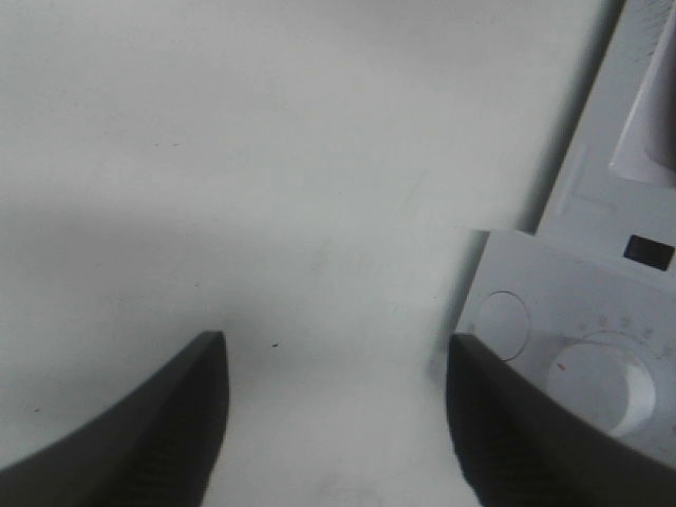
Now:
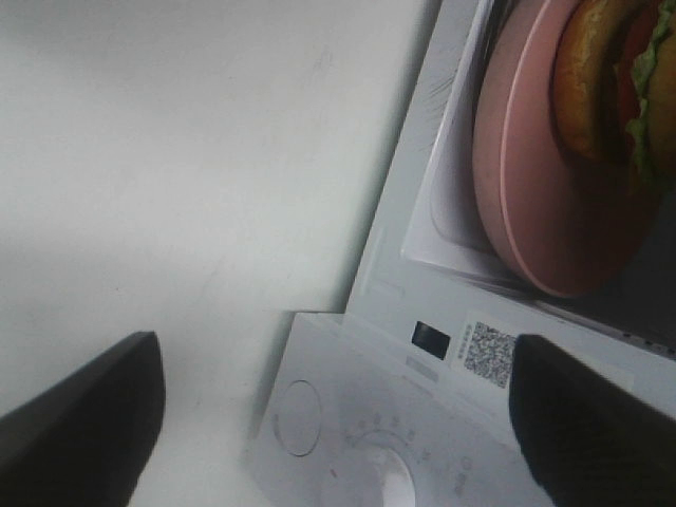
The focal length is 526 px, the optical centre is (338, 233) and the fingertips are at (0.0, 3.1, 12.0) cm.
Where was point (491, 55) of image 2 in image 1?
out of view
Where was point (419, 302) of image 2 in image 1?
[634, 217]
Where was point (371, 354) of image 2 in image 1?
[588, 262]
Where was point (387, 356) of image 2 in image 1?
[606, 265]
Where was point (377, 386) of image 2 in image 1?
[599, 291]
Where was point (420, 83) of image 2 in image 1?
out of view
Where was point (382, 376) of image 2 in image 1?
[609, 281]
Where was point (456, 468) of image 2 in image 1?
out of view
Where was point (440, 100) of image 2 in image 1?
[660, 8]
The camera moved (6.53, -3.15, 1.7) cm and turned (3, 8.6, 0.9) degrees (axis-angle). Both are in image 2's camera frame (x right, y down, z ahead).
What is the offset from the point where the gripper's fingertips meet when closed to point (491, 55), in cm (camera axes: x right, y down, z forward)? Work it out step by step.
In image 1: out of view, so can't triangulate
Depth by eye ≈ 27.8 cm
Right of the camera = (x - centre x) * depth / focal length = (491 - 338) * 27.8 / 526 = 8.1 cm
Down from the camera = (y - centre y) * depth / focal length = (55 - 233) * 27.8 / 526 = -9.4 cm
From the fingertips = (right, down, depth) - fingertips = (8.1, -9.4, 27.8) - (0.0, 3.1, 12.0) = (8.1, -12.5, 15.8) cm
Is that point where the fingertips would close? no
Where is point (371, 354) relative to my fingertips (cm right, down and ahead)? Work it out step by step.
In image 1: (588, 262)
Lens distortion: small
Corrected for the turn = (588, 262) rotated by (-3, -8.6, -0.9) degrees = (498, 284)
Parallax in x = 498 - 371 = 127 px
Pixels from centre = 498 - 338 = 160 px
Depth = (focal length * move right - pixels from centre * move ahead) / parallax = (526 * 6.53 - 160 * 1.7) / 127 = (3434.78 - 272) / 127 = 3162.78 / 127 = 24.9 cm
Right of the camera = (x - centre x) * depth / focal length = (371 - 338) * 24.9 / 526 = 1.6 cm
Down from the camera = (y - centre y) * depth / focal length = (354 - 233) * 24.9 / 526 = 5.7 cm
From the fingertips = (right, down, depth) - fingertips = (1.6, 5.7, 24.9) - (0.0, 3.1, 12.0) = (1.6, 2.6, 12.9) cm
Is that point where the fingertips would close? no
